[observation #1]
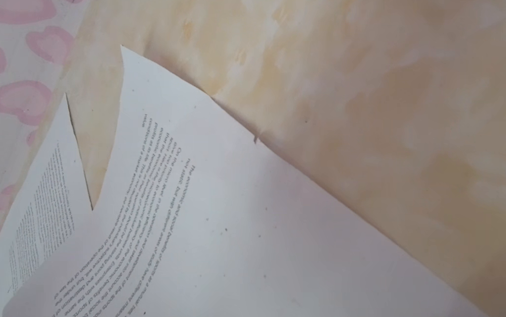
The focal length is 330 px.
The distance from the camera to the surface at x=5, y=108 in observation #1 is 0.411 m.
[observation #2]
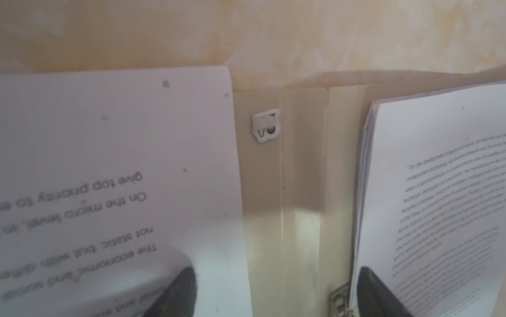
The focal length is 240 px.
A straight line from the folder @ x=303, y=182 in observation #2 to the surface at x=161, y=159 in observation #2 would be 0.060 m long.
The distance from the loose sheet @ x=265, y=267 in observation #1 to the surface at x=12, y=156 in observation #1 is 0.436 m.
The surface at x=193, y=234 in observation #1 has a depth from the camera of 0.182 m.
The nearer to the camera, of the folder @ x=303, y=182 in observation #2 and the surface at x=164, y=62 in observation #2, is the surface at x=164, y=62 in observation #2.
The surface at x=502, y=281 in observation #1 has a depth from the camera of 0.082 m.
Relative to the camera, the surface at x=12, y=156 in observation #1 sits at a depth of 0.457 m.
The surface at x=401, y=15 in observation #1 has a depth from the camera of 0.113 m.
